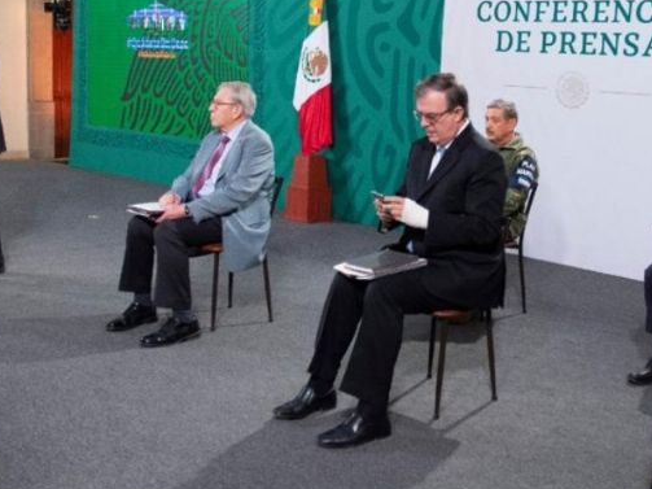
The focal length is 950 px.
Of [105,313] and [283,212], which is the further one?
[283,212]

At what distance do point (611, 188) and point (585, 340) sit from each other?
5.75ft

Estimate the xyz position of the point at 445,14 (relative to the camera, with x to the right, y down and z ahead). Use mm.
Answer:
(854, -1637, 6794)

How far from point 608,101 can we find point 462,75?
1.20 m

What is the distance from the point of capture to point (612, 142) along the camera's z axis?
231 inches

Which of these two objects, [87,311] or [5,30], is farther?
[5,30]

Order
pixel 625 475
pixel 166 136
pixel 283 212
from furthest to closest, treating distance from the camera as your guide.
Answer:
pixel 166 136
pixel 283 212
pixel 625 475

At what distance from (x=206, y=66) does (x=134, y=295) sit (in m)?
5.07

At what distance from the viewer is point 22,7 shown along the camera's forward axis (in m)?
11.4

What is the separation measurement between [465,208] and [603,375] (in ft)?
3.92

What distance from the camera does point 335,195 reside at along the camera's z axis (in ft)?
25.9

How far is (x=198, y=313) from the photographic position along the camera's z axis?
470 centimetres

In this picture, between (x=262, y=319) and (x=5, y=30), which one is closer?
(x=262, y=319)

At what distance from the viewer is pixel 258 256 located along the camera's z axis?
168 inches

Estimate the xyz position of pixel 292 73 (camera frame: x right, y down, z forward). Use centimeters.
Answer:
(-29, -147, 825)

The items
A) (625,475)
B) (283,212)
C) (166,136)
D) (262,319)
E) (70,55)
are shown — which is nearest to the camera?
(625,475)

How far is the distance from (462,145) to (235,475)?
1324 mm

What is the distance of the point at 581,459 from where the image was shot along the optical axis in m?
3.02

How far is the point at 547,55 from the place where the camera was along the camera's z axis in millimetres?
6160

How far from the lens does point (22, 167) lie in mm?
10732

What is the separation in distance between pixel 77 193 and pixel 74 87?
9.14 feet

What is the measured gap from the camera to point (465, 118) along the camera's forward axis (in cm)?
327

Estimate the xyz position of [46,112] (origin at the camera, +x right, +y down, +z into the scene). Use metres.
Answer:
(-3.39, -1.60, 11.76)
